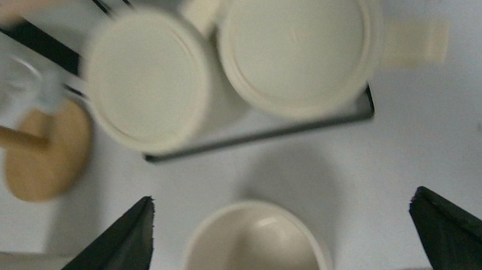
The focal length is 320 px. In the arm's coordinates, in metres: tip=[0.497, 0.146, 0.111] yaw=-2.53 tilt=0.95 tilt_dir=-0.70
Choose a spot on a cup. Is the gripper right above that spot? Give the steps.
Cup: at (305, 34)
Spot straight below the gripper: (327, 234)
Gap right in the image ≈ 0.013 m (as if seen from straight overhead; perspective puts the point's pixel left of the landing spot)
Gap up in the image ≈ 0.075 m
Image right, in the arm's axes = (cos(yaw), sin(yaw)) = (cos(-2.53), sin(-2.53)) = (-0.819, -0.574)
Image up, in the arm's axes = (-sin(yaw), cos(yaw)) = (0.574, -0.819)
Move = gap right * image right + gap up * image up = 0.013 * (-0.819, -0.574) + 0.075 * (0.574, -0.819) = (0.032, -0.069) m
New position = tip + move = (0.497, 0.146) + (0.032, -0.069) = (0.529, 0.077) m
Length of the move = sqrt(0.032^2 + (-0.069)^2) = 0.076 m
Lined up (within 0.02 m)? 0.076 >= 0.02, so no
